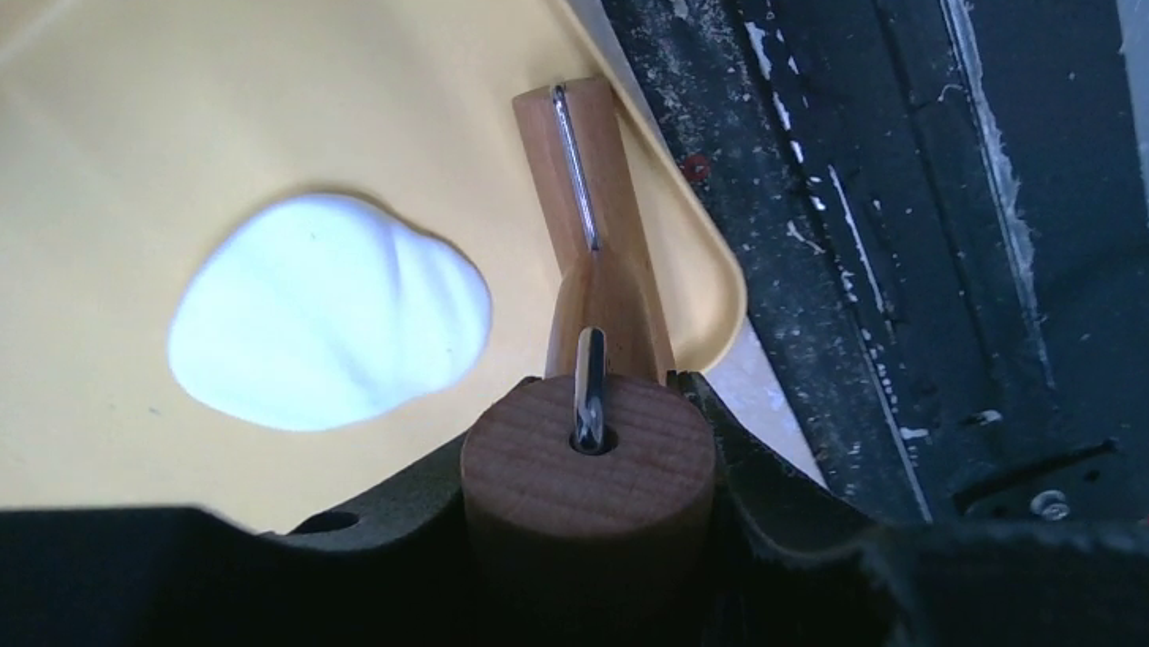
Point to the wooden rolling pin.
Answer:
[602, 268]
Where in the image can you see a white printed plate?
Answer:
I can't tell, because I don't see any white printed plate.
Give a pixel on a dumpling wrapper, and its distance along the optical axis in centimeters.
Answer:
[332, 312], 24 centimeters
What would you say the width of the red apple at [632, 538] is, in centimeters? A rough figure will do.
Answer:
The camera can't see the red apple from here.
